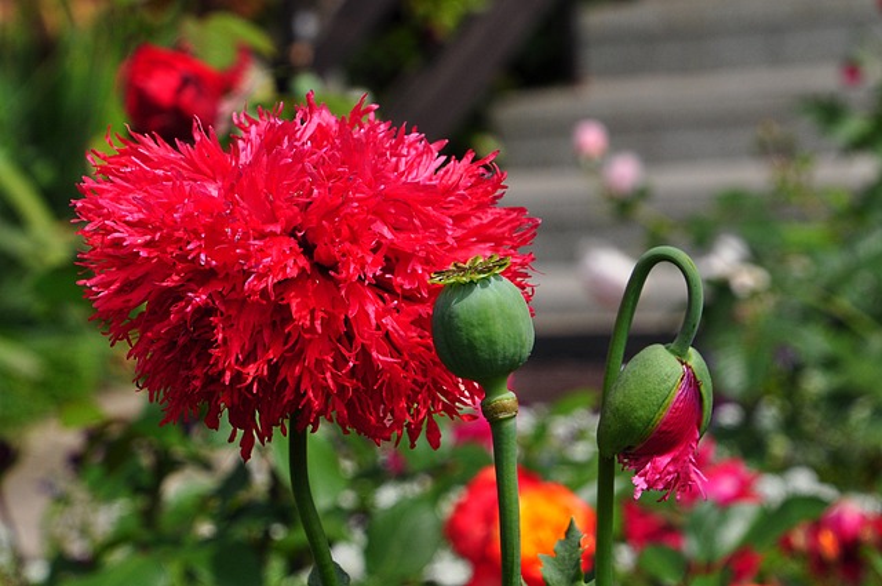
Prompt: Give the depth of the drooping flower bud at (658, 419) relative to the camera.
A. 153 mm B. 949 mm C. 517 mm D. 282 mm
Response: C.

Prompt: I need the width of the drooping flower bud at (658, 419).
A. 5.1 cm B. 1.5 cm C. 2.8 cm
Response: C.

